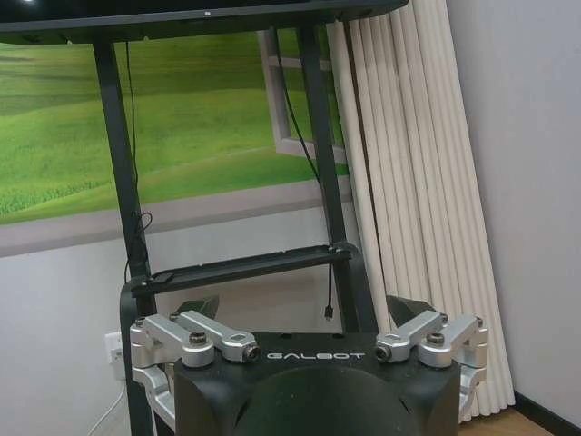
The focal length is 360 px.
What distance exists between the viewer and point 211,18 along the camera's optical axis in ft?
2.592

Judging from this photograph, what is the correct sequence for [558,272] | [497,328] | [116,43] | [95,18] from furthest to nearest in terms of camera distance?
[497,328]
[116,43]
[558,272]
[95,18]

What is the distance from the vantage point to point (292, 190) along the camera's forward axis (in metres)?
1.080

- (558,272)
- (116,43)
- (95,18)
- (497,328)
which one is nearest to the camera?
(95,18)

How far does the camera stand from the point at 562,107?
78.2cm

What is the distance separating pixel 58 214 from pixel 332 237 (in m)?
0.746

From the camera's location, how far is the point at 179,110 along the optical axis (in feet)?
3.340

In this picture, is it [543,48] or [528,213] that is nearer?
[543,48]

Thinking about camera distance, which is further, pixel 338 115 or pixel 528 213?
pixel 338 115

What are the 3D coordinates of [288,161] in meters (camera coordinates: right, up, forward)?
(0.009, 0.181, 1.076)

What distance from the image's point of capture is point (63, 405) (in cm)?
96.5

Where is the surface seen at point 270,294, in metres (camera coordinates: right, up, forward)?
(-0.045, -0.221, 1.068)

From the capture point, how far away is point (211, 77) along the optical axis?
1.034 meters

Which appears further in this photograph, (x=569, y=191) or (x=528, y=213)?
(x=528, y=213)

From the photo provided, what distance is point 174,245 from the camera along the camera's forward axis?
3.342ft

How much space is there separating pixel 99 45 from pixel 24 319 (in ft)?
2.426

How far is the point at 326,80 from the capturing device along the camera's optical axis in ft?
3.542

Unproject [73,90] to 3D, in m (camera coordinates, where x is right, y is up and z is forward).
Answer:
(-0.578, 0.358, 0.965)

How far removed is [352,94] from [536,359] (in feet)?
2.915

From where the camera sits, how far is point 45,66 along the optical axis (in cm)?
95.3

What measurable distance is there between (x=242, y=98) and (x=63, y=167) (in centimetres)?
53.4

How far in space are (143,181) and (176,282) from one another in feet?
1.302

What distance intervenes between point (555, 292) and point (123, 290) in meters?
1.037
